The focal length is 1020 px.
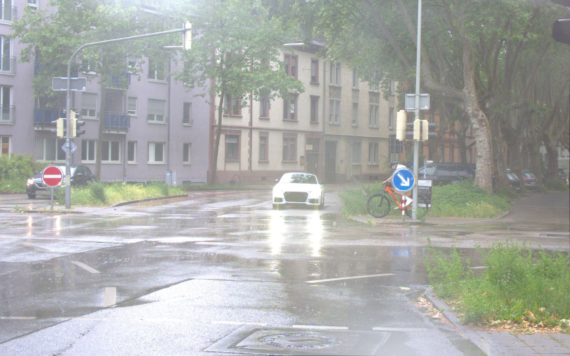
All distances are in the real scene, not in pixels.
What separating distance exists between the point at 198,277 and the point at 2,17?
46.5m

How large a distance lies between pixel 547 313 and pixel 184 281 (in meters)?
4.52

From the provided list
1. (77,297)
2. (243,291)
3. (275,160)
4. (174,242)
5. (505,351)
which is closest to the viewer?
(505,351)

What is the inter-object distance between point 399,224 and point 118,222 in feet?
27.8

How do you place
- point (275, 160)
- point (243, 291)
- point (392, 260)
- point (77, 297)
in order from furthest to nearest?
point (275, 160)
point (77, 297)
point (392, 260)
point (243, 291)

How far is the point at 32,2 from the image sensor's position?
189 feet

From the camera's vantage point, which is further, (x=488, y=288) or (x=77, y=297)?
(x=77, y=297)

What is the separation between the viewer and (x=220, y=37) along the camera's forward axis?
2506 inches

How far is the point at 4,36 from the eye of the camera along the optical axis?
183ft

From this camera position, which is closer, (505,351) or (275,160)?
(505,351)

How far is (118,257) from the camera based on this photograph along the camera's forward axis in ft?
98.6

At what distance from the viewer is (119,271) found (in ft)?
98.8

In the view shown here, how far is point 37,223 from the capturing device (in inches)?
1167

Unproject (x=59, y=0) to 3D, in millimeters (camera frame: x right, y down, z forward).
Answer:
(-13027, -10072, 59217)

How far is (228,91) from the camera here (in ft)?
228

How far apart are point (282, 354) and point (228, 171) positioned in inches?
2599

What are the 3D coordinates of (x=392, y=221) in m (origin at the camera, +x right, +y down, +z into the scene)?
(2.97, 1.27, 27.73)

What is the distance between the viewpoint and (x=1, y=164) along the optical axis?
48.6m

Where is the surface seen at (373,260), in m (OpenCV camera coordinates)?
(2.43, 2.31, 27.51)

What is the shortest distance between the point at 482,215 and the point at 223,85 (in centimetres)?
4352

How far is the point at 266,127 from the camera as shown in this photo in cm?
7828

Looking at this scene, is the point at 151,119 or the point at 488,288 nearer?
the point at 488,288

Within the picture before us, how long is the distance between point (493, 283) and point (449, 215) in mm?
20713
